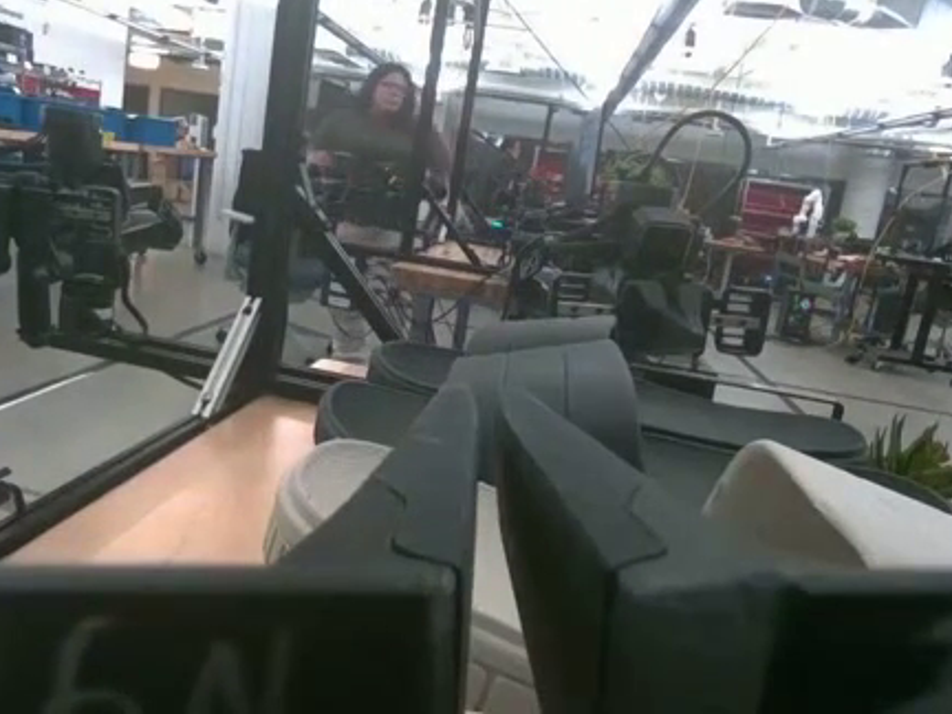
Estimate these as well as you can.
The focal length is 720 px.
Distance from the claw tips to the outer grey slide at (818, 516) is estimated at 125 millimeters.
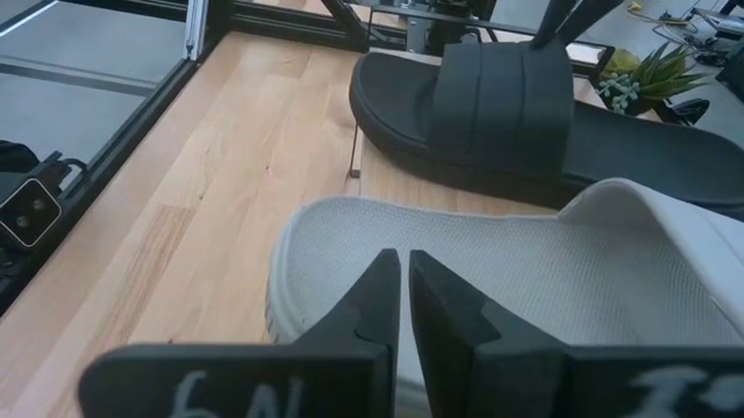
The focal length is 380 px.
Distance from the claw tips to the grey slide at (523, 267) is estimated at 65 millimeters.
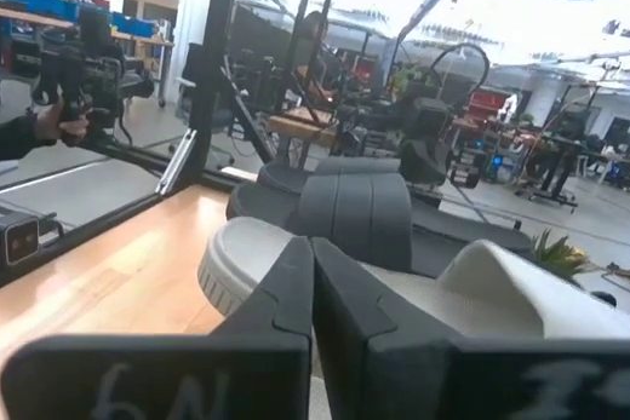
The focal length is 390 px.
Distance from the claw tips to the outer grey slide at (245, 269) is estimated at 67 millimeters.
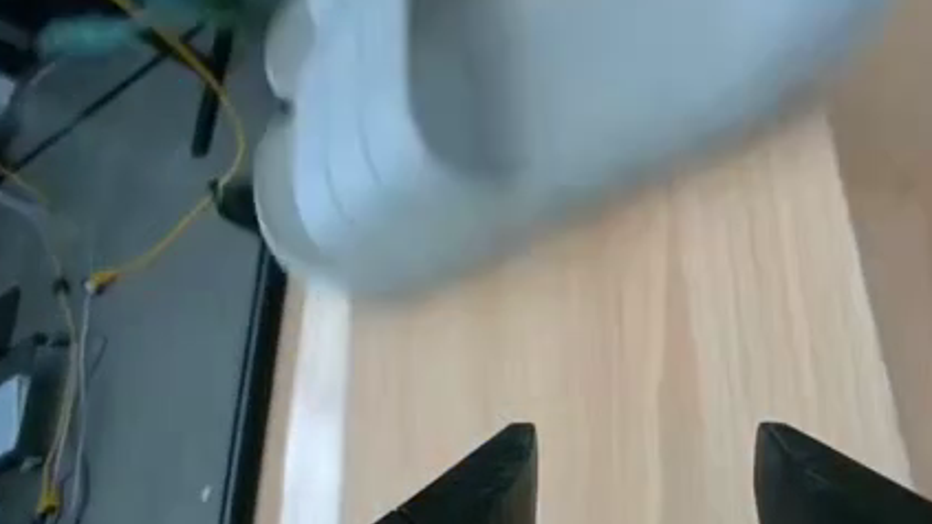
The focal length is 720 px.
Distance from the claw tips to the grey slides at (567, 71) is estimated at 157 millimeters.
